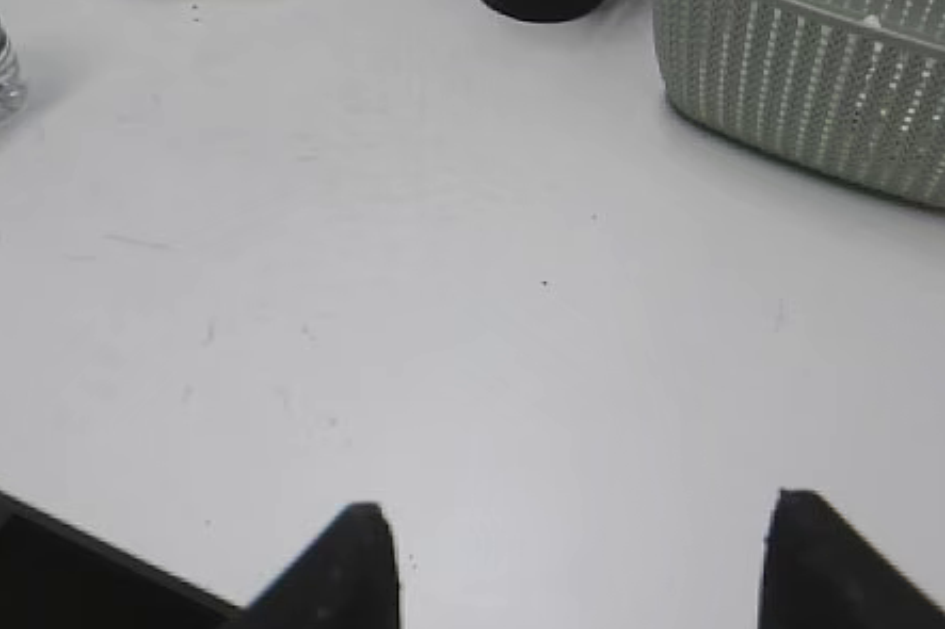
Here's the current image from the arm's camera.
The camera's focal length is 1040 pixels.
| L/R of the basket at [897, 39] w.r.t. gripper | right |
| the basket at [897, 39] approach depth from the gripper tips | 32.3 cm |
